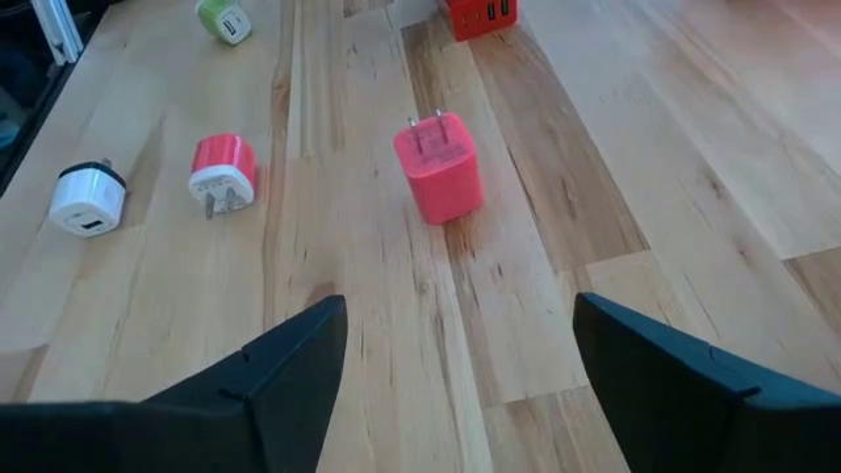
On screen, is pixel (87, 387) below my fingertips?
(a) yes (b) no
a
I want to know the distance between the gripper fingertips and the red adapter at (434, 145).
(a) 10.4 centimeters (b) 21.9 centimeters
a
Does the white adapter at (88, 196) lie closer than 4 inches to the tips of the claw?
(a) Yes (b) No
b
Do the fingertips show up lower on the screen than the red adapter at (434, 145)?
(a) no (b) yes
b
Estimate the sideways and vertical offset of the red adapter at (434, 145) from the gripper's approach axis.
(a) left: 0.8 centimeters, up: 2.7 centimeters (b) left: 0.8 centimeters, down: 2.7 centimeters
a
